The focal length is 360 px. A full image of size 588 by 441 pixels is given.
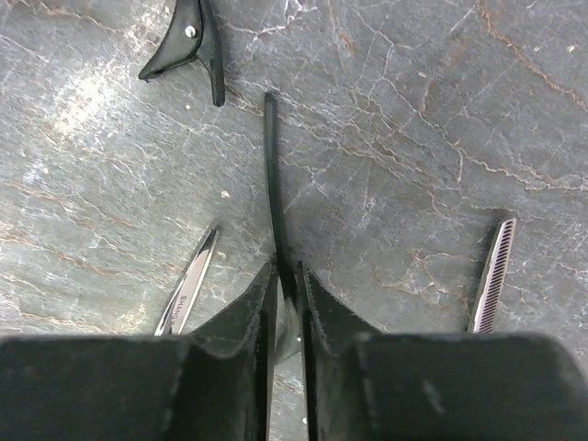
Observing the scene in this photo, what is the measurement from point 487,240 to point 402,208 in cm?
4.4

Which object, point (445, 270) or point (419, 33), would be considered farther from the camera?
point (445, 270)

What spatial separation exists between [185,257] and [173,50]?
0.08 m

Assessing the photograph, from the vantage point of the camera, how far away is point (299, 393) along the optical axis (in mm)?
185

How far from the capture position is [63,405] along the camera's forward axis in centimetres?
3.1

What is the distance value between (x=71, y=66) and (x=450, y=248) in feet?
0.52

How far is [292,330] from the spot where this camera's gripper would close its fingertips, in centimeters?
3.1

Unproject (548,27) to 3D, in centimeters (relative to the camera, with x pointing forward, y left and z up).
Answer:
(12.3, -8.8, 6.7)

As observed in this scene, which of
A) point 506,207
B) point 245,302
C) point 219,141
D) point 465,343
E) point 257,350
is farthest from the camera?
point 506,207

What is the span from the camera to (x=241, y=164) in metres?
0.13

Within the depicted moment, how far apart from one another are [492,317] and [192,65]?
17.1 cm

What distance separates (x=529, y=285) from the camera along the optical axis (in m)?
0.17

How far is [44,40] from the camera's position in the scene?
0.366ft

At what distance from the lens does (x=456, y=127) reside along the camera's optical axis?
0.13m

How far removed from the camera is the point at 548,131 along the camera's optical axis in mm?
138

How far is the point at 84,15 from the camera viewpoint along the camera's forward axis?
0.360 feet

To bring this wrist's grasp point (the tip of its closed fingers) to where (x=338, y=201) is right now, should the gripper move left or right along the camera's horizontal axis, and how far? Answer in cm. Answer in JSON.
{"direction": "right", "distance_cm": 2.0}

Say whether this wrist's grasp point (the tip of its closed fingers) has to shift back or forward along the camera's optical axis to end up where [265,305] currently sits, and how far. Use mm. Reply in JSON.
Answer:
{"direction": "back", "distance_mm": 47}

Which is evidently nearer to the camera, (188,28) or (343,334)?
(343,334)

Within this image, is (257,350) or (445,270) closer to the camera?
(257,350)

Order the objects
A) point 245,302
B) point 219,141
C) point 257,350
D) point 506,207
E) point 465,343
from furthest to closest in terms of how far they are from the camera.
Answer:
point 506,207
point 219,141
point 245,302
point 257,350
point 465,343

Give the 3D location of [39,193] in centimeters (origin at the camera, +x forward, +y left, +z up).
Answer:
(13.1, 9.3, 1.0)

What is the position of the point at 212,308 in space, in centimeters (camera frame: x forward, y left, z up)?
(15.9, 3.5, -3.8)

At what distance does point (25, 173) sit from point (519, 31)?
18.1 cm

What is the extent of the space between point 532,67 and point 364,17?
6.5 cm

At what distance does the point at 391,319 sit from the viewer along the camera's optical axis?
0.17 m

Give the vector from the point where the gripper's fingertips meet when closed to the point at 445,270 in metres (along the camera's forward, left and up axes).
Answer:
(0.012, -0.071, -0.001)
